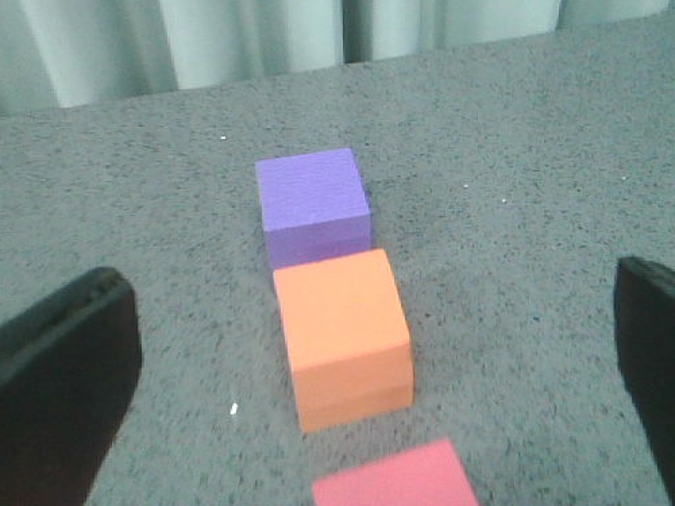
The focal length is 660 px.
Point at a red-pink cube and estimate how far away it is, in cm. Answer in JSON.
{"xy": [421, 476], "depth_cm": 26.3}
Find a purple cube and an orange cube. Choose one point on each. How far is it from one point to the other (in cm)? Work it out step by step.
Purple cube: pixel (316, 219), depth ~ 37.0 cm
Orange cube: pixel (340, 308), depth ~ 32.2 cm
Gap across the image ~ 4.2 cm
Depth gap = 37.0 - 32.2 = 4.8 cm
Straight-line distance = sqrt(gap across the image**2 + depth gap**2) = sqrt(4.2**2 + 4.8**2) = 6.4 cm
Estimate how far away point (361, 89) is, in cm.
56.3
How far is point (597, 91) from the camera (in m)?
0.558
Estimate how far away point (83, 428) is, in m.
0.085
